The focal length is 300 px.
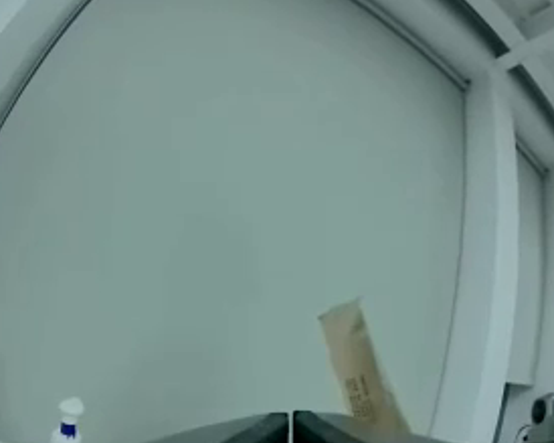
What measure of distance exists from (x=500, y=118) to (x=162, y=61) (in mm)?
1355

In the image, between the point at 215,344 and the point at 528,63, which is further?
the point at 528,63

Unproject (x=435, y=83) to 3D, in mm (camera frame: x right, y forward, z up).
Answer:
(697, 1249, 638)

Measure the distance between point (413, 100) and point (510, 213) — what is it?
1.943 feet

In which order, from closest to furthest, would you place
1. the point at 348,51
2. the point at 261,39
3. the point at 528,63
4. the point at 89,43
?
the point at 89,43 < the point at 261,39 < the point at 348,51 < the point at 528,63

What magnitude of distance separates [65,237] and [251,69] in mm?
657

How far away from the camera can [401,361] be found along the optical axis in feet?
2.736

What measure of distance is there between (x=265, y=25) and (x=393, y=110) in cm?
52.6

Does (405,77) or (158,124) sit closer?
(158,124)

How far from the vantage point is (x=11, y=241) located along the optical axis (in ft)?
1.725

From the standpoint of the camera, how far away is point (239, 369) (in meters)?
0.647

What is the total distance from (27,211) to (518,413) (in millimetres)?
2203

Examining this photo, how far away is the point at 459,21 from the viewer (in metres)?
1.191

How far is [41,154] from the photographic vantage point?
59.2 cm

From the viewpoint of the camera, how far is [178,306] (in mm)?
633

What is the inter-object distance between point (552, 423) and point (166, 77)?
926 millimetres

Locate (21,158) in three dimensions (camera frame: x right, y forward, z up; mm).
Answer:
(-561, 572, 158)

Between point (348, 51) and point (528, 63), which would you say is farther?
point (528, 63)

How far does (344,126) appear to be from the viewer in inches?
37.34

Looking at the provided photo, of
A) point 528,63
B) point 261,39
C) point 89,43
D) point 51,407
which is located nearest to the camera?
point 51,407

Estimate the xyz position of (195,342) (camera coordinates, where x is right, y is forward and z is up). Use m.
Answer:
(-0.184, 0.625, -0.264)

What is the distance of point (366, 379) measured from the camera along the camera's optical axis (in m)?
0.169

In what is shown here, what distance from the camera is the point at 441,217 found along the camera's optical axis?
105.2cm
